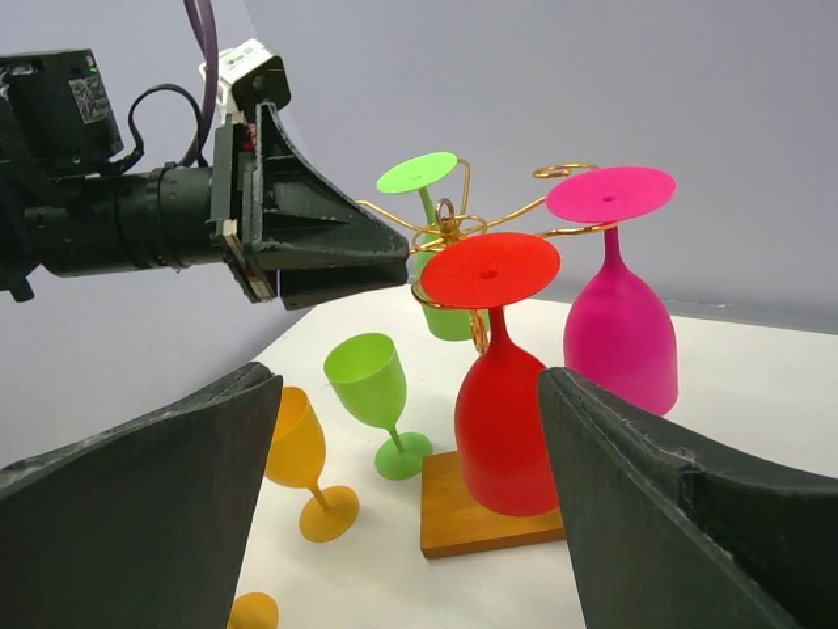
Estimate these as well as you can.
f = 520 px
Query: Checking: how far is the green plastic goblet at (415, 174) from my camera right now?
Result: 45.2 centimetres
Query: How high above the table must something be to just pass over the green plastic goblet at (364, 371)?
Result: 16.6 centimetres
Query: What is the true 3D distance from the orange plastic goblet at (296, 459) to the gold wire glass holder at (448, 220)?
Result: 29.1 centimetres
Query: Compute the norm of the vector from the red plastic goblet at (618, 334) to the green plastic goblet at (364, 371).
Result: 33.2 centimetres
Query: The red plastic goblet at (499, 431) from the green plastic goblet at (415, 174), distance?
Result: 24.8 centimetres
